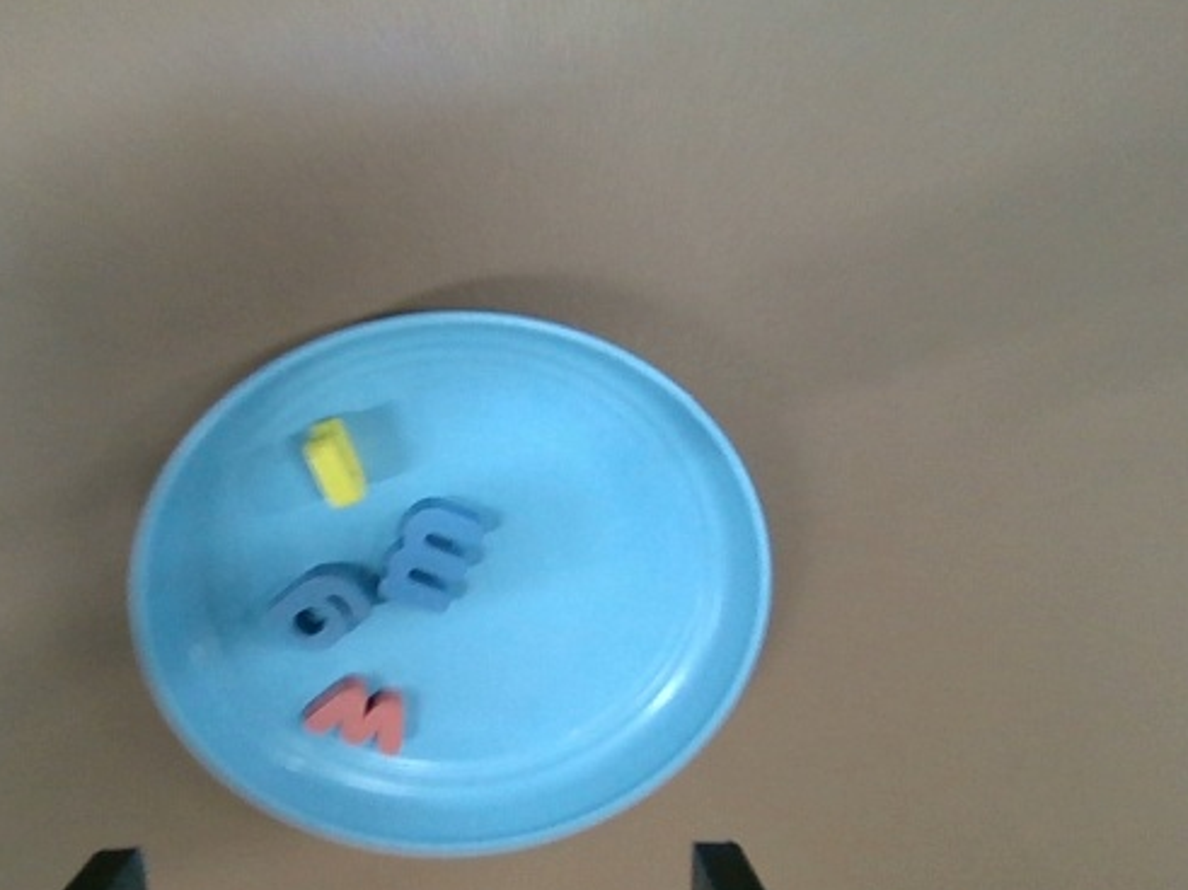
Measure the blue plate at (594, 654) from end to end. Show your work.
Actual span ≈ 19.6 cm
Endpoints: (131, 582), (770, 582)
Span in pixels = 770 − 131 = 639 px
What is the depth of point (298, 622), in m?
0.315
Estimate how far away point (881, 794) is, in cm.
37.3
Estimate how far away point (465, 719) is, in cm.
34.0
